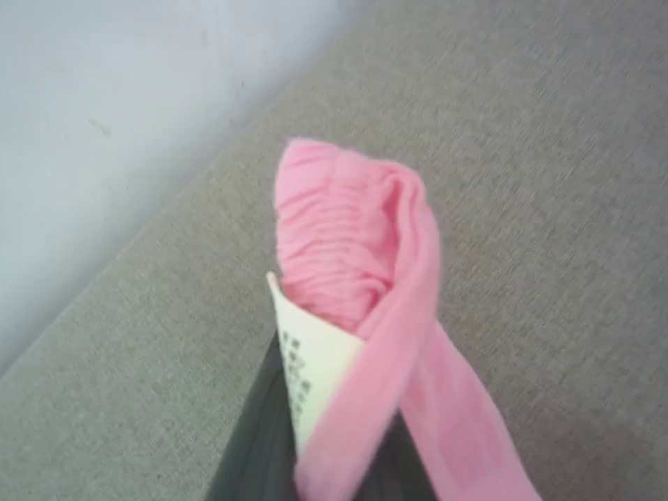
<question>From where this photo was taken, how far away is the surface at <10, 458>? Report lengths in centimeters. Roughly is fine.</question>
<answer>~19cm</answer>
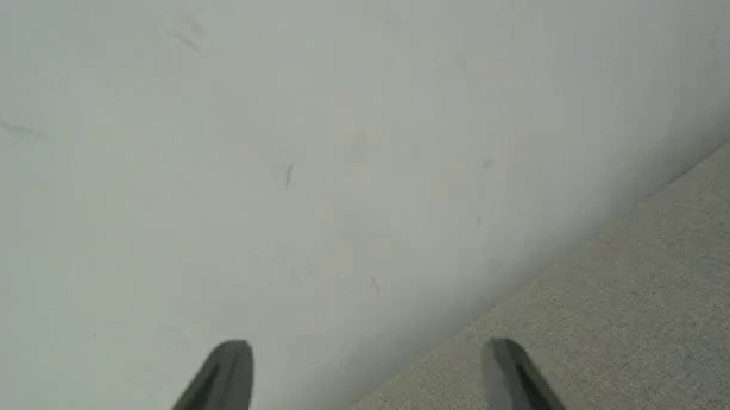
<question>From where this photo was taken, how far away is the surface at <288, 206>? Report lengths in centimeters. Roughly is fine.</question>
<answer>~41cm</answer>
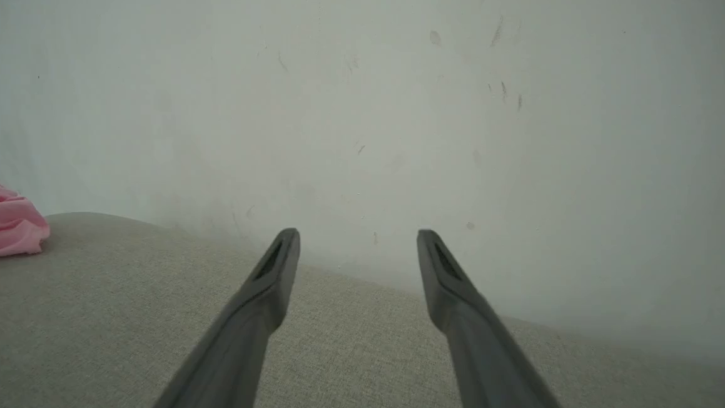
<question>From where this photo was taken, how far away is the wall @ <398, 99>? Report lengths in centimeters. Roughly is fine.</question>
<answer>~38cm</answer>
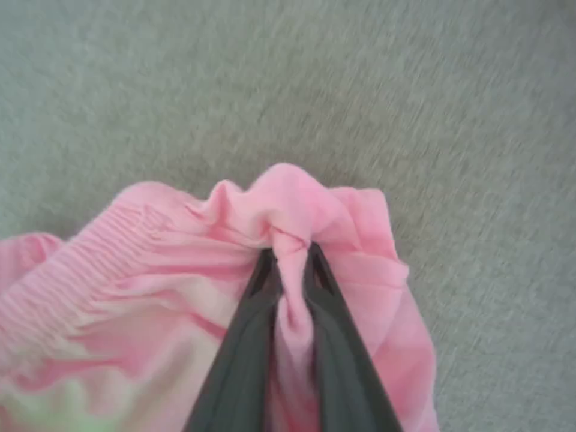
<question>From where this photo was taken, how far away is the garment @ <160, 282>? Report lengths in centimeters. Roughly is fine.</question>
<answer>~13cm</answer>
